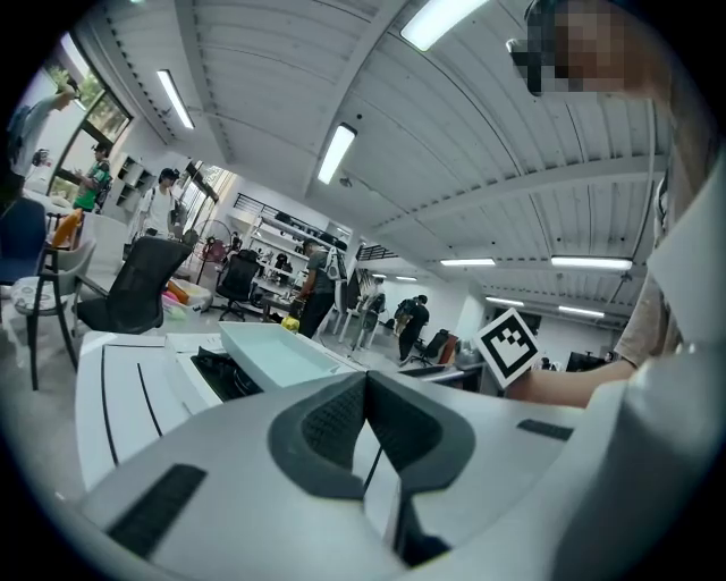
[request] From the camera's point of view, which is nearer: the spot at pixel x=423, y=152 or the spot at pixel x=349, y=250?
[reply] The spot at pixel x=423, y=152
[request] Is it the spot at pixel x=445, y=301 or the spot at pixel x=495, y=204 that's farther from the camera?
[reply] The spot at pixel x=445, y=301
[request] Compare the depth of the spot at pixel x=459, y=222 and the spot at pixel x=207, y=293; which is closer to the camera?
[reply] The spot at pixel x=207, y=293
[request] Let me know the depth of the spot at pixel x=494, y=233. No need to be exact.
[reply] Approx. 8 feet
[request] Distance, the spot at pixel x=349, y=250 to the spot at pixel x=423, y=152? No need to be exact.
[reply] Approx. 9 feet
